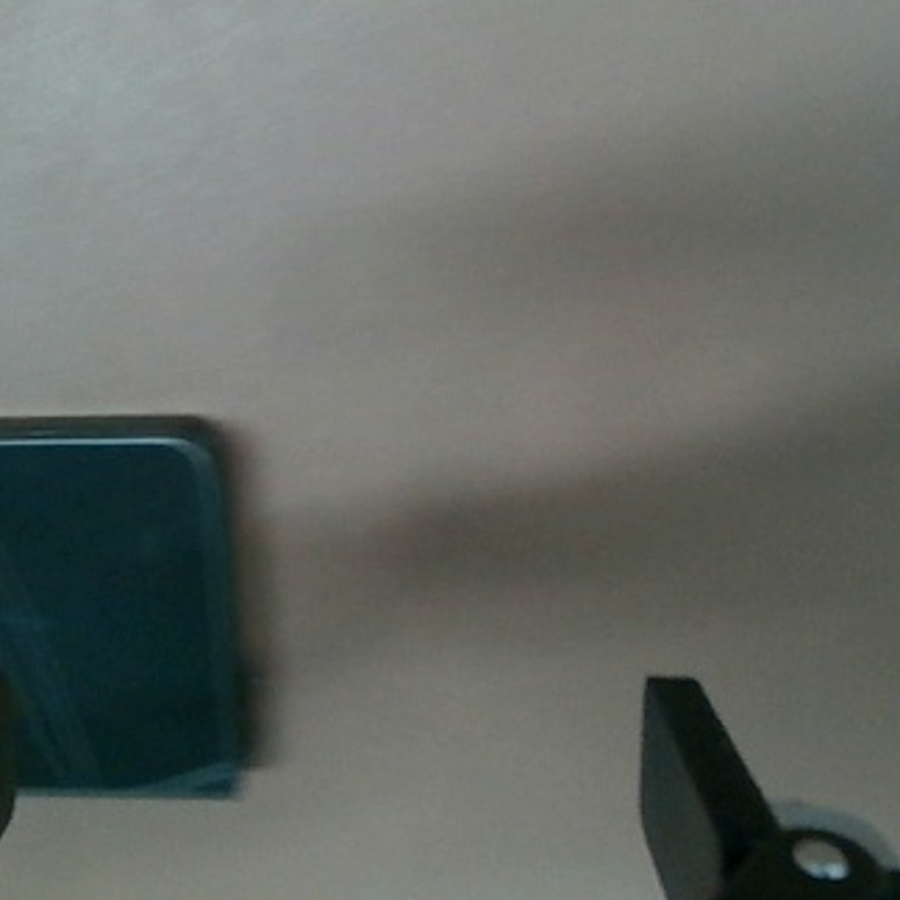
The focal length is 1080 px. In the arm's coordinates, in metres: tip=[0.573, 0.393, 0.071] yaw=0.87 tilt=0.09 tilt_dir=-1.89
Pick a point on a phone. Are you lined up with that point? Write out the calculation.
Phone: pixel (68, 604)
Where the gripper would land: (383, 533)
Offset right in the image ≈ -0.067 m
Offset up in the image ≈ -0.012 m
Image right, in the arm's axes = (cos(yaw), sin(yaw)) = (cos(0.87), sin(0.87)) = (0.645, 0.764)
Image up, in the arm's axes = (-sin(yaw), cos(yaw)) = (-0.764, 0.645)
Move = offset right * image right + offset up * image up = -0.067 * (0.645, 0.764) + (-0.012) * (-0.764, 0.645) = (-0.034, -0.059) m
Target = tip + move = (0.573, 0.393) + (-0.034, -0.059) = (0.539, 0.334) m
Distance to move = sqrt((-0.034)^2 + (-0.059)^2) = 0.068 m
Lined up (within 0.02 m)? 0.068 >= 0.02, so no
